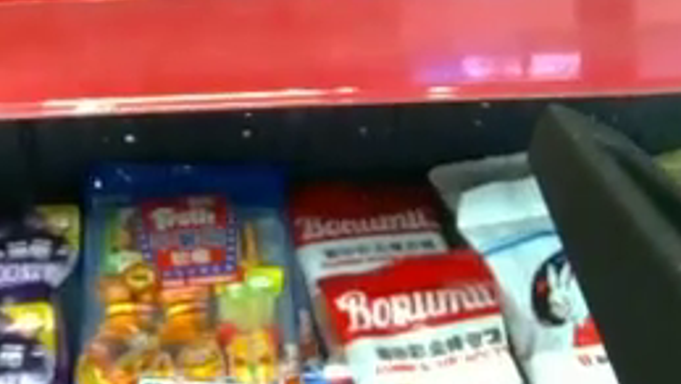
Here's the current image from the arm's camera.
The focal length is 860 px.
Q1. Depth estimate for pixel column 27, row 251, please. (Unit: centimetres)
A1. Roughly 65 centimetres

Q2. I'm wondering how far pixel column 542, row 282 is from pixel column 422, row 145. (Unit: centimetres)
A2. Roughly 16 centimetres

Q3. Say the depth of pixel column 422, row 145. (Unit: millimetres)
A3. Roughly 769 millimetres

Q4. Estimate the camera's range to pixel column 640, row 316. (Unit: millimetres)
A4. Roughly 111 millimetres

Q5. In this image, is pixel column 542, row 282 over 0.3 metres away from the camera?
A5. Yep

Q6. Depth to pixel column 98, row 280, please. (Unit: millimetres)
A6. Roughly 621 millimetres

